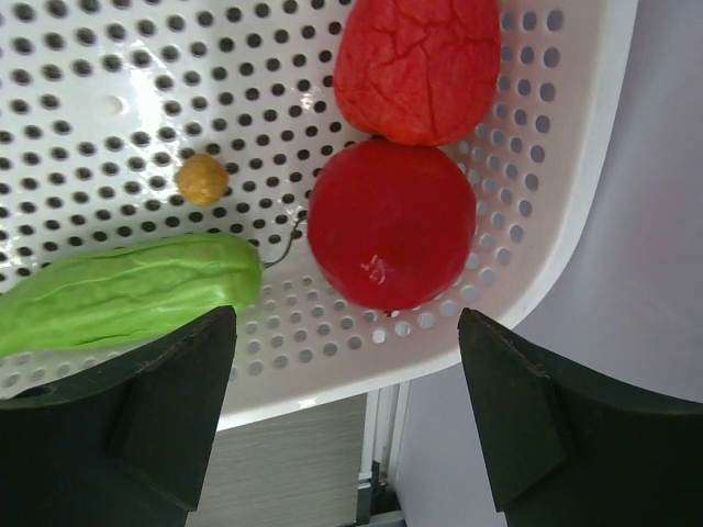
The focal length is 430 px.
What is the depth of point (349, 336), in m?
0.203
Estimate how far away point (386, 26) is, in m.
0.146
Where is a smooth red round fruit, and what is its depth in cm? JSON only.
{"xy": [392, 223], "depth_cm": 16.6}
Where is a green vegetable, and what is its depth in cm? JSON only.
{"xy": [121, 291], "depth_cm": 18.4}
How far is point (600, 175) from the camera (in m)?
0.153
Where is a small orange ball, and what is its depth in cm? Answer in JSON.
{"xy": [202, 179], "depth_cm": 19.2}
